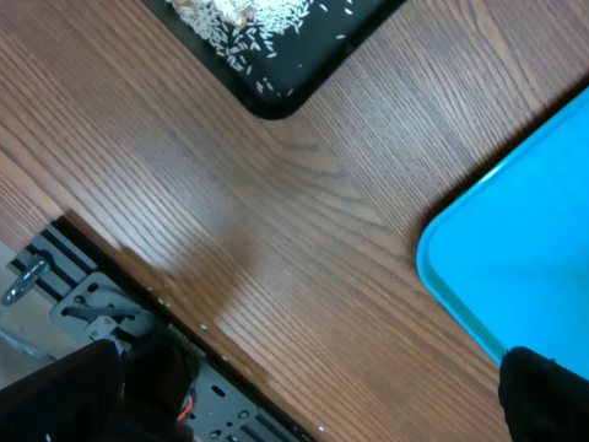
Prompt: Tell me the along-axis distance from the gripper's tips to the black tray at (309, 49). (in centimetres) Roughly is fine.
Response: Roughly 25cm.

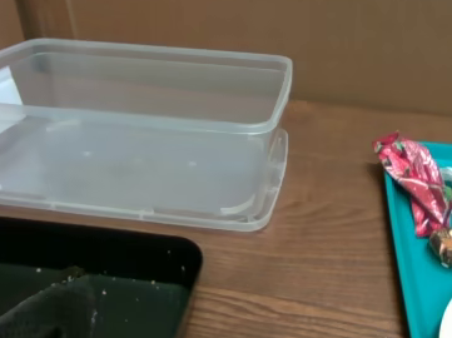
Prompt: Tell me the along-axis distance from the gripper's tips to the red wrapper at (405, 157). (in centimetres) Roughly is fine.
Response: Roughly 31cm.

